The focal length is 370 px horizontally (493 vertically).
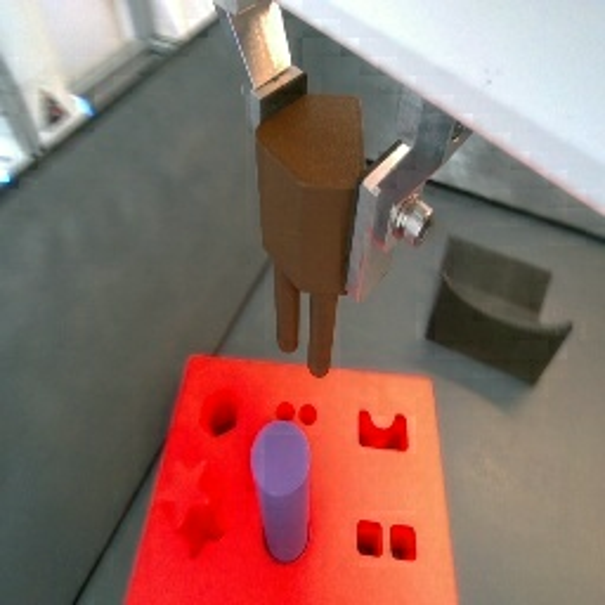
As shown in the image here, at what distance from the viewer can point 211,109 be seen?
45.6 cm

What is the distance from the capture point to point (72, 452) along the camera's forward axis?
0.309 m

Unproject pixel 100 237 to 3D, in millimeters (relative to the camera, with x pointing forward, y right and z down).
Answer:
(348, -184, -48)

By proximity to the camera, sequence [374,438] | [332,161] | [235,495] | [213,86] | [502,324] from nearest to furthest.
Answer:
[332,161]
[235,495]
[374,438]
[502,324]
[213,86]

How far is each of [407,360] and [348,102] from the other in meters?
0.311

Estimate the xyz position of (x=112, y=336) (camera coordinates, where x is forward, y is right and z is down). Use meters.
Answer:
(0.343, -0.171, 0.022)

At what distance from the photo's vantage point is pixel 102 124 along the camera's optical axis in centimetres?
36.4

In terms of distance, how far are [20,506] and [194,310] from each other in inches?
7.68

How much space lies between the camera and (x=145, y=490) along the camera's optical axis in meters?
0.344

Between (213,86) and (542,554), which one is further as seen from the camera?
(213,86)

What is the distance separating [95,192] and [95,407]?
0.497 feet

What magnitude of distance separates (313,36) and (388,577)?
1.966 ft

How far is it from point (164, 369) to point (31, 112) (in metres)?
0.322

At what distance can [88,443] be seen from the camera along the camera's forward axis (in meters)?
0.318

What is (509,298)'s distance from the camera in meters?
0.444

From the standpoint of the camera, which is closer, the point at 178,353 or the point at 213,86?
the point at 178,353

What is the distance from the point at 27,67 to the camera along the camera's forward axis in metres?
0.439

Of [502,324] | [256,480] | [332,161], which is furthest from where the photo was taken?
[502,324]

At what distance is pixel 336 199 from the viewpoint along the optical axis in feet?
0.372

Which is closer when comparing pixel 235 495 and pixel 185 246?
pixel 235 495

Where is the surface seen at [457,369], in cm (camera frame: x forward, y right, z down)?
(40.6, 17.8, 5.4)

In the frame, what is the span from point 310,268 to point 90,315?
279mm

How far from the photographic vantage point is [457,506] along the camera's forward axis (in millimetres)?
333
